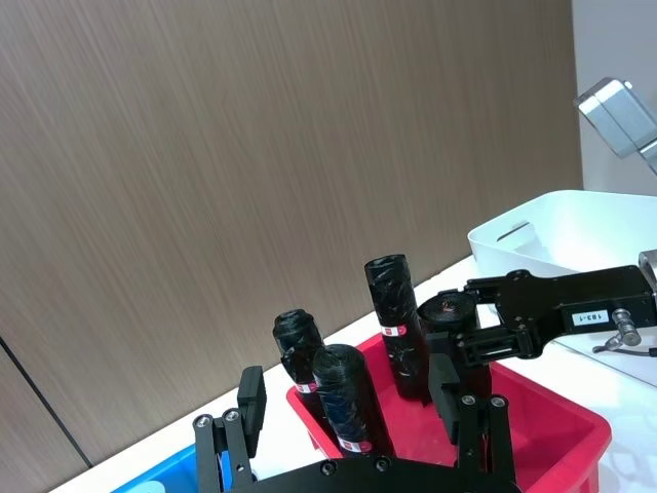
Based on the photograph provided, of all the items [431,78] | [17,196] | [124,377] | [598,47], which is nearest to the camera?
[17,196]

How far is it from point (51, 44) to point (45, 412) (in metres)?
0.42

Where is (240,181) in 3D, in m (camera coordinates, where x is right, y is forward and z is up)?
(-0.119, 0.537, 0.079)

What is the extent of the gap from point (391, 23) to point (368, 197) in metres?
0.26

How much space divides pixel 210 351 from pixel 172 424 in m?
0.11

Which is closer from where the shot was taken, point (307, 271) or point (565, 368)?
point (565, 368)

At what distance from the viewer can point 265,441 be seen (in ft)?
1.56

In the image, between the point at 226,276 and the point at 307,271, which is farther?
the point at 307,271

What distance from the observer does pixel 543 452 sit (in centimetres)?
35.0

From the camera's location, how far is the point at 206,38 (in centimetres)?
49.0

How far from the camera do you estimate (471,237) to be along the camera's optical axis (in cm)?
55.0

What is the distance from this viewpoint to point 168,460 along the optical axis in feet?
1.25

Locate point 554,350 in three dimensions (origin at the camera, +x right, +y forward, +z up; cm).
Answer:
(26.4, 47.1, -12.9)

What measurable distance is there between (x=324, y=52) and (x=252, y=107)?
5.14 inches

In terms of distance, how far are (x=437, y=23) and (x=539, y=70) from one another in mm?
245

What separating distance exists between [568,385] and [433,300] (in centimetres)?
21.3

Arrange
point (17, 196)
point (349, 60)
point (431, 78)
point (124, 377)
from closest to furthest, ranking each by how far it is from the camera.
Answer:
point (17, 196), point (124, 377), point (349, 60), point (431, 78)

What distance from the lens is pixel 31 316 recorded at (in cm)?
45.7

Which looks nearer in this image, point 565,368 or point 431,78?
point 565,368

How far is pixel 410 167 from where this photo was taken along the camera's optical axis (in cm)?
65.3

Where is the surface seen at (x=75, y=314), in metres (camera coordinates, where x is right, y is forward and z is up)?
(-0.303, 0.476, -0.088)

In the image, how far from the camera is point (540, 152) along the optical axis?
780mm

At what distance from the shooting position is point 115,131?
1.524ft
